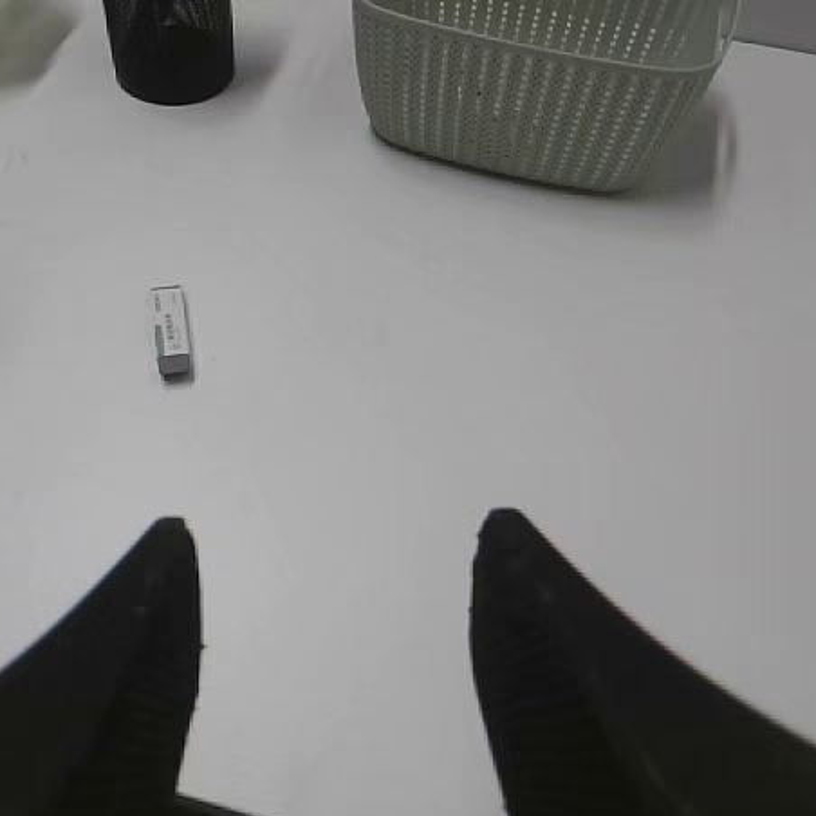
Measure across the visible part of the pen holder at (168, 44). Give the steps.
Physical span ≈ 7.3 cm
Edges: (112, 53), (233, 53)
Span in pixels = 233 - 112 = 121 px
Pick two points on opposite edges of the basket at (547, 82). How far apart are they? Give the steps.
Physical span ≈ 18.2 cm
Edges: (361, 95), (704, 95)
Span in pixels = 704 - 361 = 343 px
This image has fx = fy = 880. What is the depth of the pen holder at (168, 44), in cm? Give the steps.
Depth = focal length * physical span / span in pixels = 880 * 7.3 / 121 = 53.1 cm
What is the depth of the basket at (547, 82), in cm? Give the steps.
Depth = focal length * physical span / span in pixels = 880 * 18.2 / 343 = 46.7 cm
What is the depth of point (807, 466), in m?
0.396
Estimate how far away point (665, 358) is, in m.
0.432
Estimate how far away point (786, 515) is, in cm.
38.0
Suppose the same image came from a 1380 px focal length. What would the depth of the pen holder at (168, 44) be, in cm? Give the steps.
Depth = focal length * physical span / span in pixels = 1380 * 7.3 / 121 = 83.3 cm
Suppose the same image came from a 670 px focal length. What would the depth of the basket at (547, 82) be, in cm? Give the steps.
Depth = focal length * physical span / span in pixels = 670 * 18.2 / 343 = 35.6 cm
